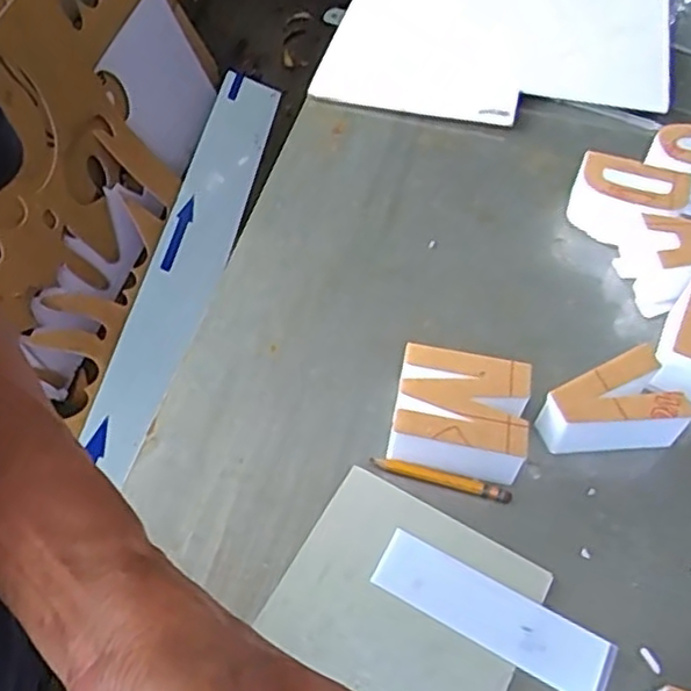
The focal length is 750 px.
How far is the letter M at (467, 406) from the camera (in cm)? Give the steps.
Edges: (394, 403), (529, 428)
Physical span parallel to the image plane ≈ 9.2 cm
Span in pixels = √((529 − 394)² + (428 − 403)²) = 137 px
Depth = focal length × physical span / span in pixels = 750 × 9.2 / 137 = 50.4 cm
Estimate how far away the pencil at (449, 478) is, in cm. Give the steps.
Edges: (371, 461), (511, 497)
Physical span parallel to the image plane ≈ 9.5 cm
Span in pixels = √((511 − 371)² + (497 − 461)²) = 145 px
Depth = focal length × physical span / span in pixels = 750 × 9.5 / 145 = 49.1 cm
